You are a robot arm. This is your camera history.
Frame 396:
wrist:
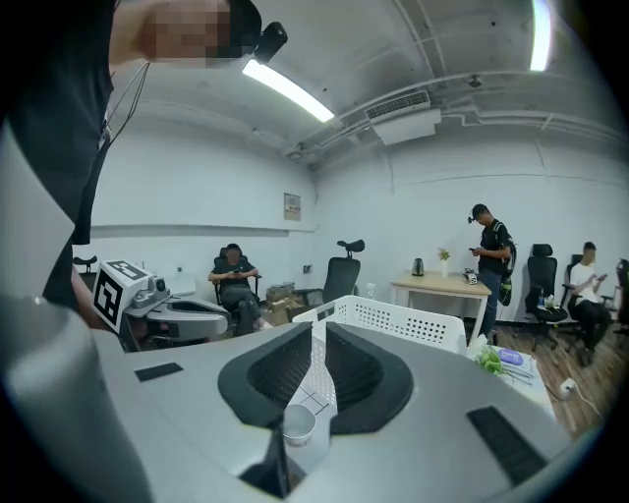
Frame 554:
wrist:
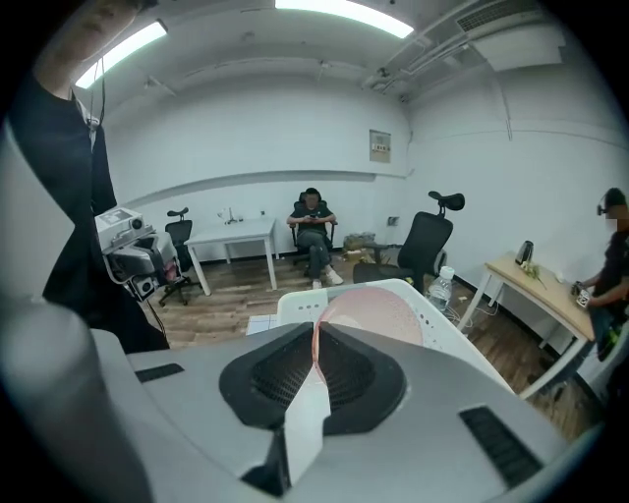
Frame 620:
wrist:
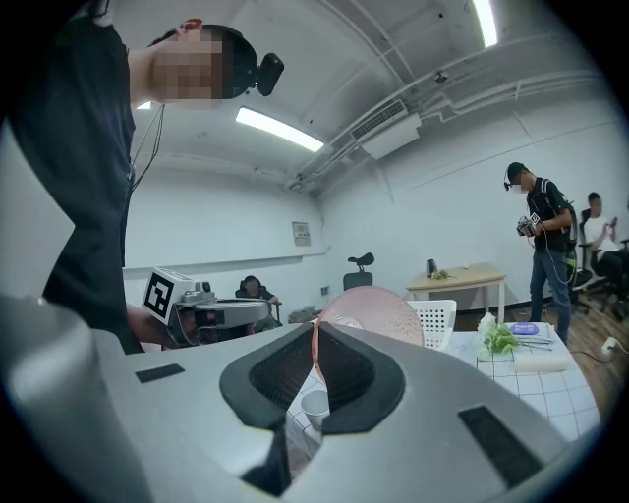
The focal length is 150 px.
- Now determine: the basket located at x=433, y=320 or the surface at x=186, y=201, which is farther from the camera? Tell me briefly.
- The surface at x=186, y=201.
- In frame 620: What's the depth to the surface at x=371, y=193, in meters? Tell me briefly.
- 2.67 m or so.
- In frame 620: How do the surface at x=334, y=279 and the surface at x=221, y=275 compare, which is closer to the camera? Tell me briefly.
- The nearer one is the surface at x=221, y=275.
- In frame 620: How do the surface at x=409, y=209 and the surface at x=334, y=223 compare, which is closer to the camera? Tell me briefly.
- The surface at x=409, y=209 is closer to the camera.
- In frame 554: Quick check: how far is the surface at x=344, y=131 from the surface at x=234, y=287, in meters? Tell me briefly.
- Roughly 2.89 m in a straight line.
